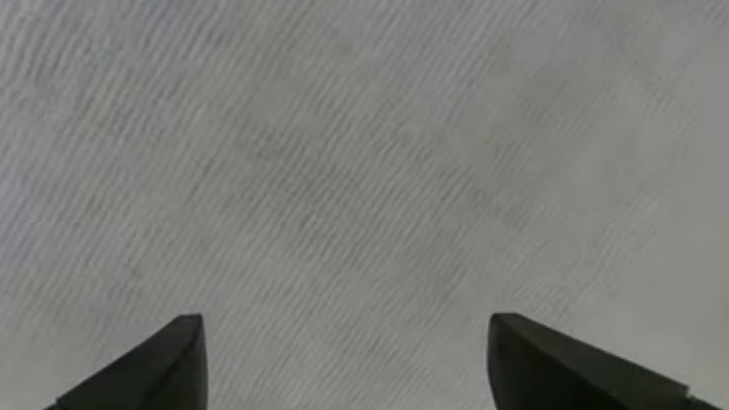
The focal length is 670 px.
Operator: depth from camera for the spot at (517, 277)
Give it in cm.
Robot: Looks like 15.8 centimeters.
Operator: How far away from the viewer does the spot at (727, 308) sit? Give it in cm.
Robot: Looks like 18.0 centimeters.
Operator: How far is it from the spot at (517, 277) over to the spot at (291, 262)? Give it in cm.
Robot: Close to 5.4 centimeters.
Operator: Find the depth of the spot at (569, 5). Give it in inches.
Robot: Depth: 5.6 inches.
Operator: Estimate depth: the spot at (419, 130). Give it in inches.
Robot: It's 5.5 inches away.
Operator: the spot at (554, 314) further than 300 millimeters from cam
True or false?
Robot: False
